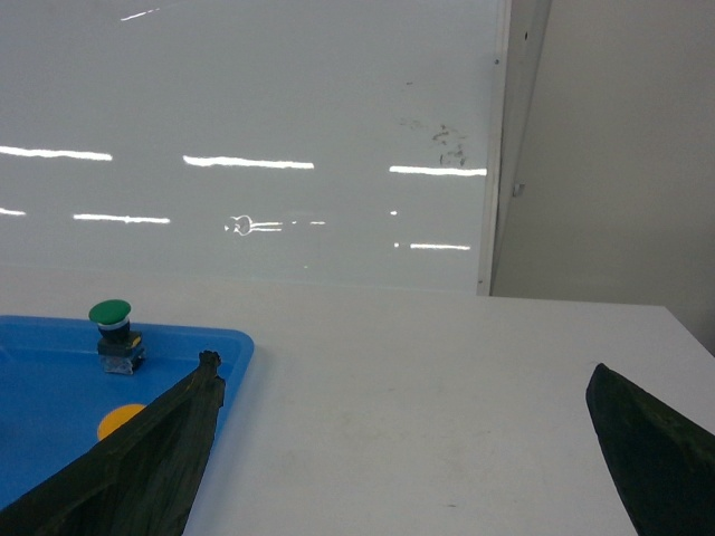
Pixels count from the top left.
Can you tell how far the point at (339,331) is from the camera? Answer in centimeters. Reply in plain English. The distance from the camera to the point at (339,331) is 57.0 centimeters.
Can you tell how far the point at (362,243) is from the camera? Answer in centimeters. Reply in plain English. The distance from the camera to the point at (362,243) is 67.0 centimeters.
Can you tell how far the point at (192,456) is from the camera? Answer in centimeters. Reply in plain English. The distance from the camera to the point at (192,456) is 8.6 centimeters.
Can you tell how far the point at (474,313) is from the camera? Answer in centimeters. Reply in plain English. The distance from the camera to the point at (474,313) is 61.8 centimeters.
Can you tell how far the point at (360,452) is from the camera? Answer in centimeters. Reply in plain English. The distance from the camera to the point at (360,452) is 41.2 centimeters.
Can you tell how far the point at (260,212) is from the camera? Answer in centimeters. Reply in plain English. The distance from the camera to the point at (260,212) is 66.5 centimeters.
